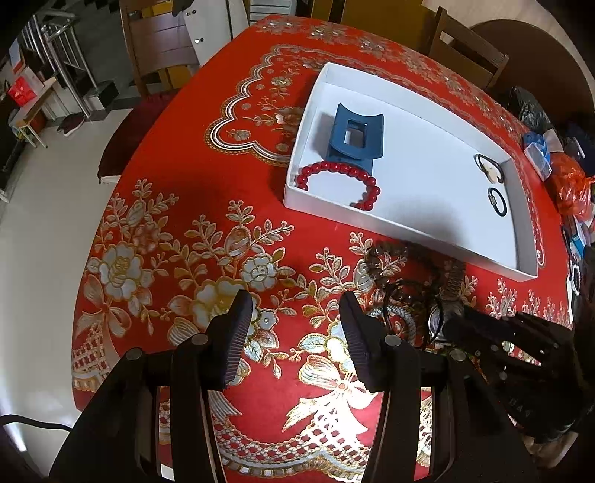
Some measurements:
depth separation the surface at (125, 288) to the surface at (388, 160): 6 centimeters
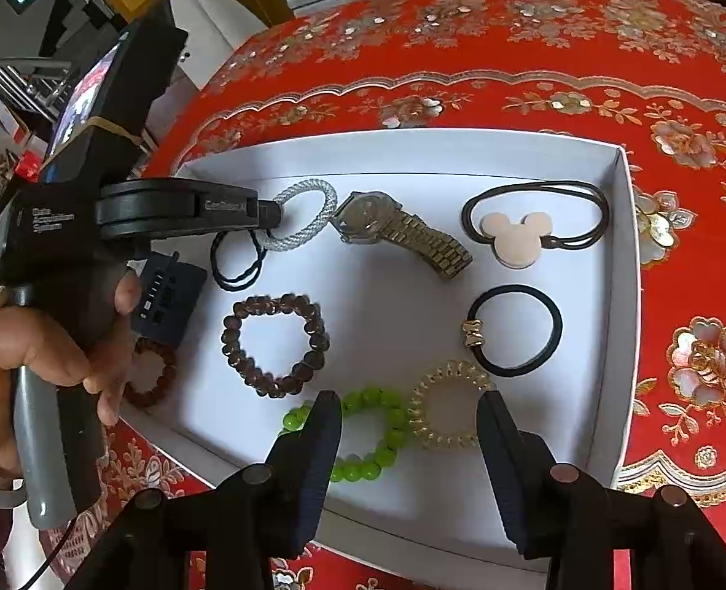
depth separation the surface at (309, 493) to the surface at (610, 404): 4 centimeters
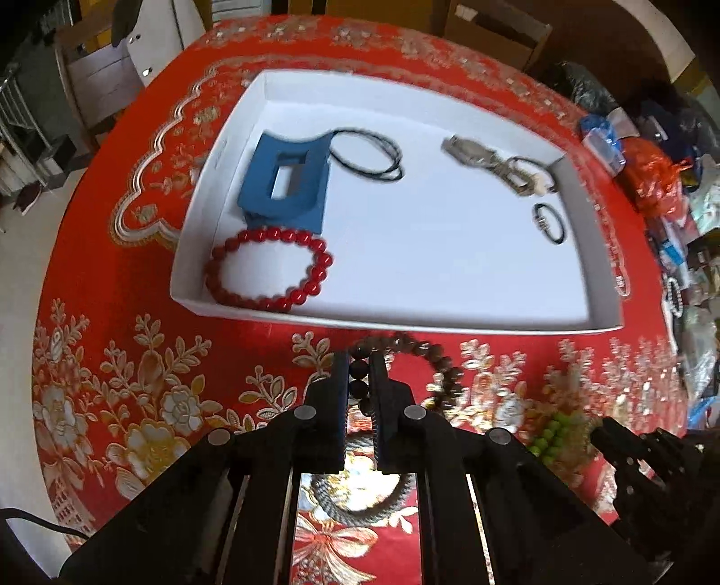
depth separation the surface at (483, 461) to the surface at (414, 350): 10 centimeters
